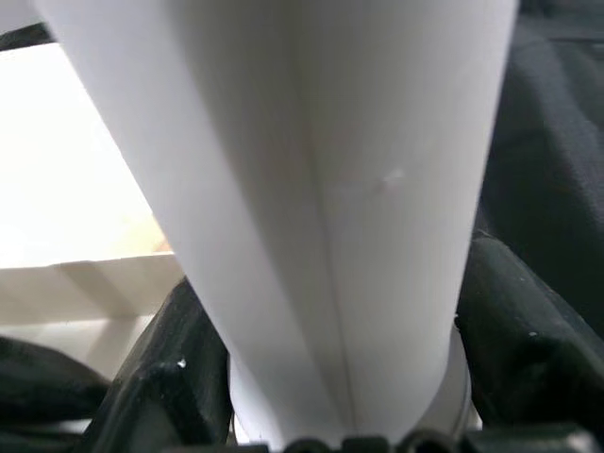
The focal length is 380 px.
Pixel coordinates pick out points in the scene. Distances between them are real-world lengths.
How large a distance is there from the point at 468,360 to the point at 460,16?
54 mm

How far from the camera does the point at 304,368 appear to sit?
0.056 metres

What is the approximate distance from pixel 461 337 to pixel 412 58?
49 mm

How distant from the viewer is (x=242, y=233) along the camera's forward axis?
5.1 cm

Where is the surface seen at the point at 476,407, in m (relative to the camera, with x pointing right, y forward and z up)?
(0.030, 0.066, -0.032)

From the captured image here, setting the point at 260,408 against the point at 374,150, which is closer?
the point at 374,150

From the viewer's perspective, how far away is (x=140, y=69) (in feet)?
0.133

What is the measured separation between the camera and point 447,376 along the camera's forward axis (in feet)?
0.211

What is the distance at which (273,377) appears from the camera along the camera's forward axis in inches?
2.30

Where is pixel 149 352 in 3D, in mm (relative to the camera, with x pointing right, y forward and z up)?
(-24, 60, -20)

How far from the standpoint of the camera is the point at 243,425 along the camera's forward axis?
0.070 metres

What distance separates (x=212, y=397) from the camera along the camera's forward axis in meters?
0.063

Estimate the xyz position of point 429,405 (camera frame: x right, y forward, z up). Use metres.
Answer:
(0.021, 0.064, -0.031)

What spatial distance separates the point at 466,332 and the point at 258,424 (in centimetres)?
4.0

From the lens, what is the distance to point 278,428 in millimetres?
66

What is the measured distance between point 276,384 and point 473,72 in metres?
0.051

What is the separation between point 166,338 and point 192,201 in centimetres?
2.6

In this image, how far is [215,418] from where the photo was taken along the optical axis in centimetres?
6.4

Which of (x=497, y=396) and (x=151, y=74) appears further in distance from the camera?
(x=497, y=396)

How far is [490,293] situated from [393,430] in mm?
28
